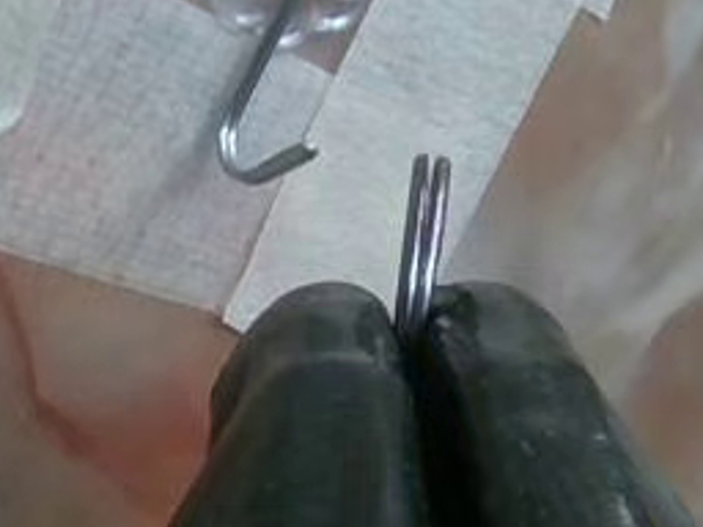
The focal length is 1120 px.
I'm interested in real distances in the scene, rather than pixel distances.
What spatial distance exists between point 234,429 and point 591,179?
0.10m

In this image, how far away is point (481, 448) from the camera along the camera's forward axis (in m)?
0.07

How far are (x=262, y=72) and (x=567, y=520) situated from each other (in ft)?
0.24

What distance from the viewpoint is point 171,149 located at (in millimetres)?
120

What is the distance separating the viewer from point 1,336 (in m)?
0.12

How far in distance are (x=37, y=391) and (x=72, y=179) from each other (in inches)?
1.05

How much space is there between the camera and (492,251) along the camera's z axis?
6.16 inches

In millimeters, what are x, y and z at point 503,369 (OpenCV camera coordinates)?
(10, 7, 78)

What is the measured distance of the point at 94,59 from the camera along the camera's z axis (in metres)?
0.11

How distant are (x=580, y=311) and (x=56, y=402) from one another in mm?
84

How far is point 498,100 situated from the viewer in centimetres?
14.3

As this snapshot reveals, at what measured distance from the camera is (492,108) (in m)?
0.14

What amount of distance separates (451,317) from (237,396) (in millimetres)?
21

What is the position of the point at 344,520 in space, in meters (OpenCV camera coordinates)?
(0.000, 0.014, 0.061)

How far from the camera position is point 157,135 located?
0.389ft

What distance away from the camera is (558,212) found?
0.527 ft

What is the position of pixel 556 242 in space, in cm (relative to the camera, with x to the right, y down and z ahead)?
(2.9, -0.3, 16.3)
